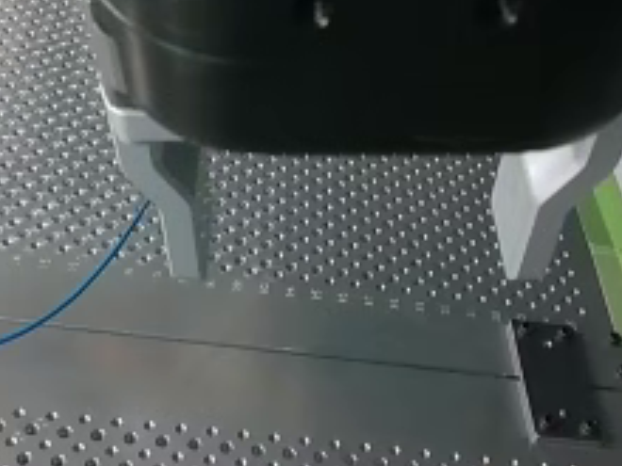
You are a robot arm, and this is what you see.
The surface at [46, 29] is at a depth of 31.8 inches.
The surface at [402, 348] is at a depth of 24.5 inches.
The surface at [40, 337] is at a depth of 22.4 inches.
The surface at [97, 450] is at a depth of 20.5 inches.
